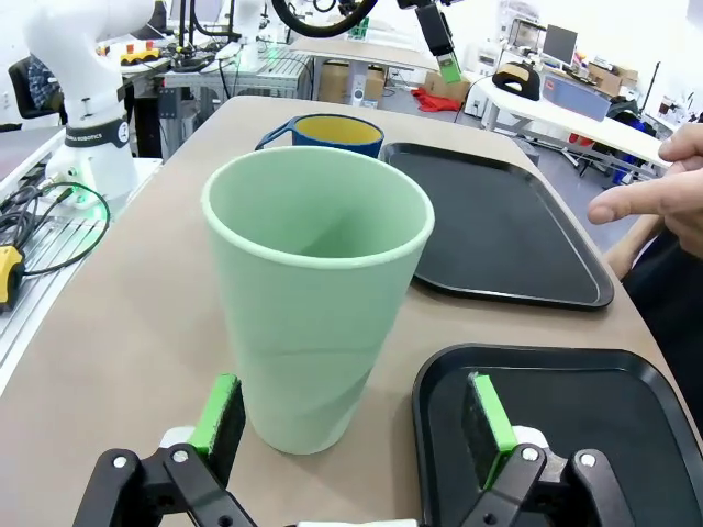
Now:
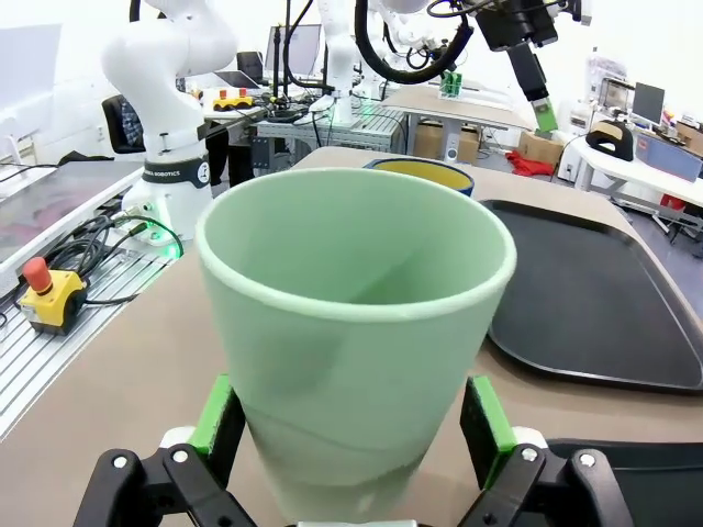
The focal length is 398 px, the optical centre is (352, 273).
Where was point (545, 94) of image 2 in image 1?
[450, 50]
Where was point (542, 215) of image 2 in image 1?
[446, 155]
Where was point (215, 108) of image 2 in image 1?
[123, 63]
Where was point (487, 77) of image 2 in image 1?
[393, 19]
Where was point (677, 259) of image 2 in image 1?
[586, 190]
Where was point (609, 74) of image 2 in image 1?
[520, 15]
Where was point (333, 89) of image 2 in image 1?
[239, 36]
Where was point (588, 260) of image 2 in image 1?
[489, 195]
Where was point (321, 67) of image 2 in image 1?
[226, 13]
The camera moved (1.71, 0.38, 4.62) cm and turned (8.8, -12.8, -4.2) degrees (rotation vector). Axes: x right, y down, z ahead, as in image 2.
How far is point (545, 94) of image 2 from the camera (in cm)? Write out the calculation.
Match in image 1: (450, 50)
Lens distortion: too large to triangulate
Estimated depth: about 36.6 cm
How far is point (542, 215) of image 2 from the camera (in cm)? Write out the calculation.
Match in image 1: (446, 155)
Lens distortion: too large to triangulate
Estimated depth: about 53.3 cm
